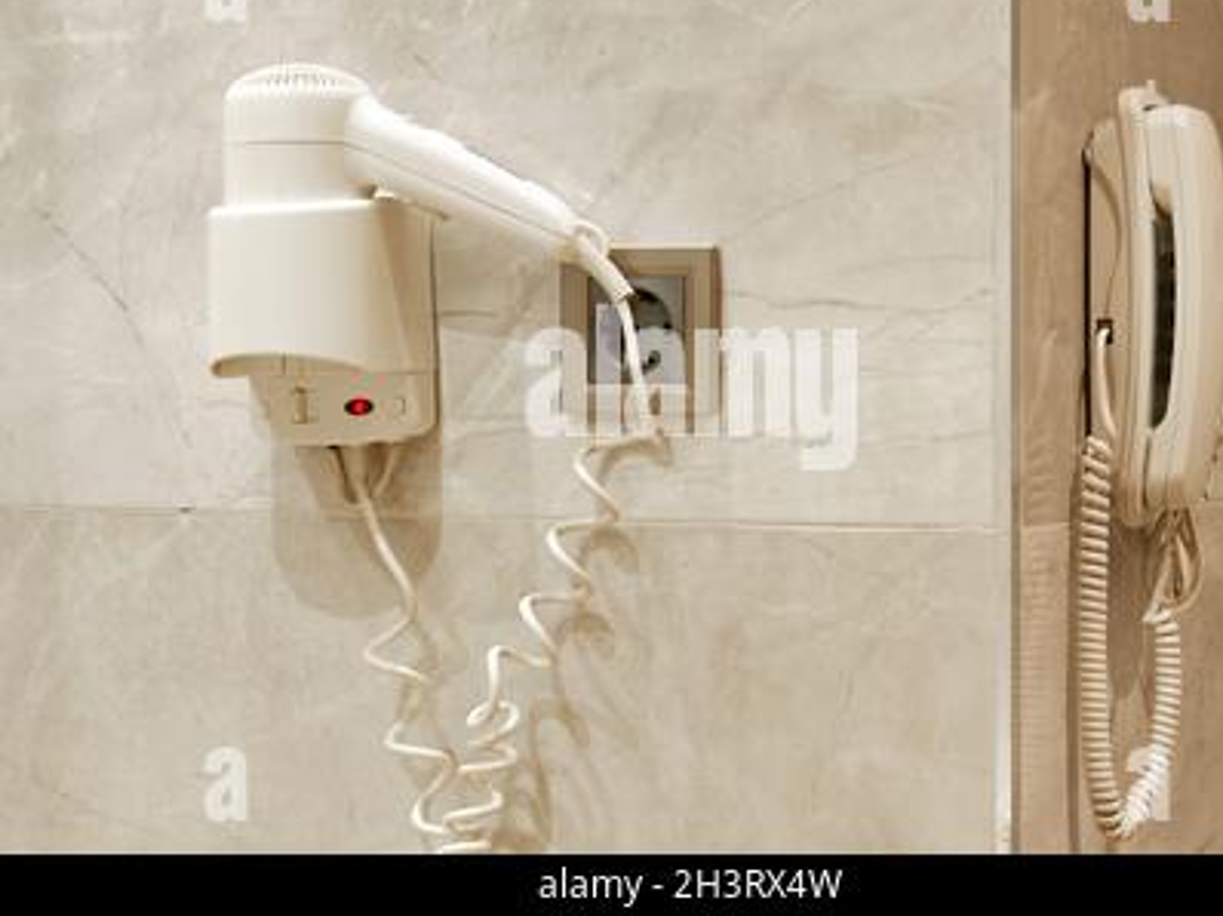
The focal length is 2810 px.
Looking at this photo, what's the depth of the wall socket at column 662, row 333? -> 1.28 m
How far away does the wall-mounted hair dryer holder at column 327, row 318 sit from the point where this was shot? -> 1.26 m
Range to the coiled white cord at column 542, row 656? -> 1.30 m
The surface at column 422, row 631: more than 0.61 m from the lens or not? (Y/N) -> Y
